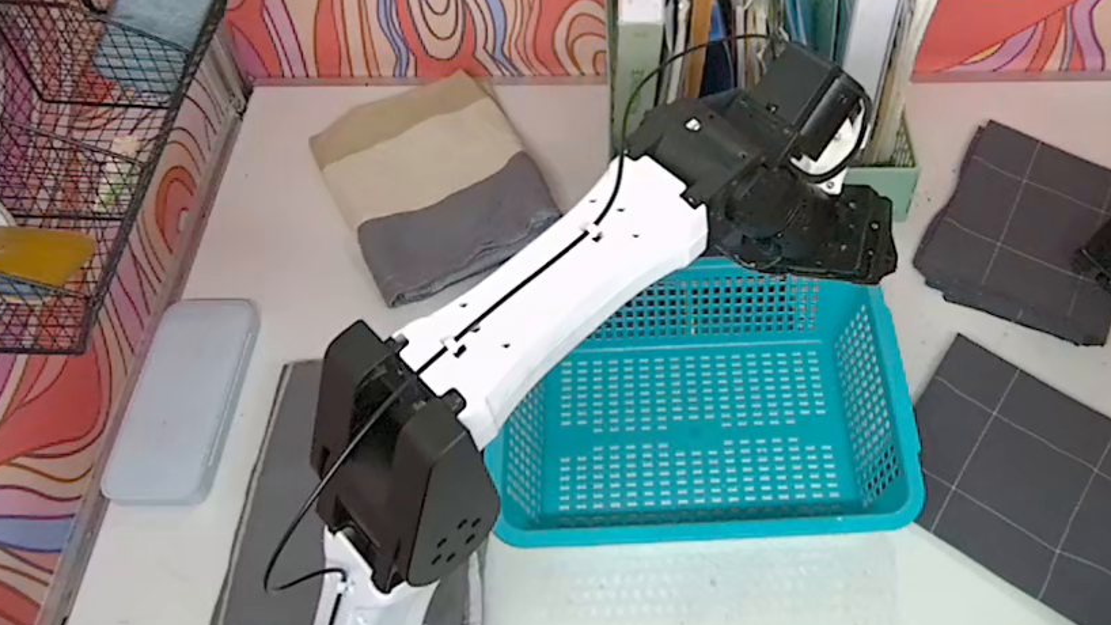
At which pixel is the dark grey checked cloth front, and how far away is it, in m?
(1075, 510), 0.884 m
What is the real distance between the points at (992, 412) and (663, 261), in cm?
50.9
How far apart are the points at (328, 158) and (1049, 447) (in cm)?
81.7
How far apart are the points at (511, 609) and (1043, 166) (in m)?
0.73
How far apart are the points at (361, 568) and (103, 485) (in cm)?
48.0
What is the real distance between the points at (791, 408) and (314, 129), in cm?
64.0
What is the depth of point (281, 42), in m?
1.22
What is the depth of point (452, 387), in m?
0.49
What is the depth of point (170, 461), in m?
0.90
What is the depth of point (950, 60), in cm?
125.5
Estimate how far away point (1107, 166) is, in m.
1.13
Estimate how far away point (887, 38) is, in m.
1.00
